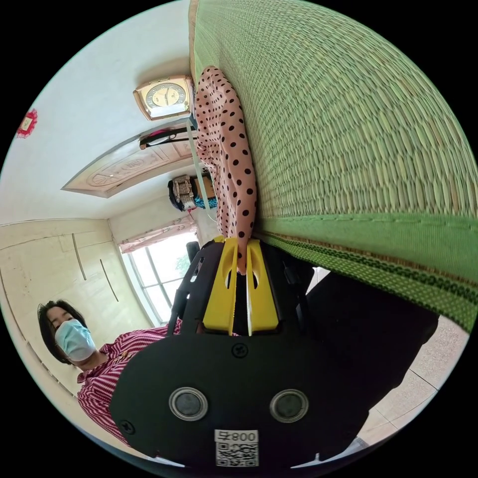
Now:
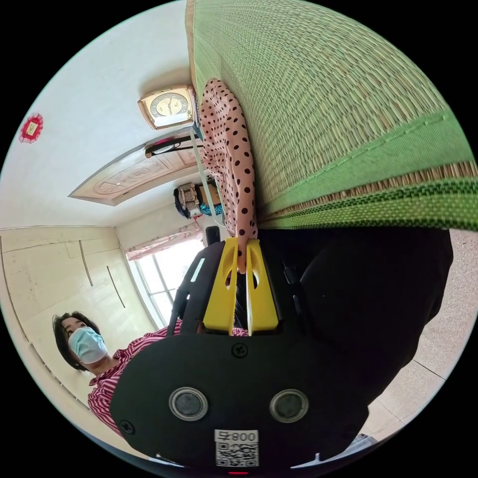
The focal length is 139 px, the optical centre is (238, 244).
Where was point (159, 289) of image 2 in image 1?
[152, 282]
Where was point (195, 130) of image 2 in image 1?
[192, 121]
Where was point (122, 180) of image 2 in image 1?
[115, 172]
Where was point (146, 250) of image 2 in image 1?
[139, 242]
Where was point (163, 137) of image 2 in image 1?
[158, 128]
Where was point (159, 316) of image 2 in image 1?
[152, 309]
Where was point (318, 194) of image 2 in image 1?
[335, 239]
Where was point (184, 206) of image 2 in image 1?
[178, 199]
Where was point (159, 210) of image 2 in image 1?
[153, 202]
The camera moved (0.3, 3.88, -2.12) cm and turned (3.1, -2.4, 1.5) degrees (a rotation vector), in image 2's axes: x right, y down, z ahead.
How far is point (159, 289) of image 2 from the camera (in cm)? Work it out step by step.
Same point in image 1: (152, 282)
Lens distortion: too large to triangulate
Estimated depth: about 328.4 cm
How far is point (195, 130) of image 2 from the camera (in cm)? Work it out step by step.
Same point in image 1: (192, 121)
Lens distortion: too large to triangulate
Estimated depth: about 90.0 cm
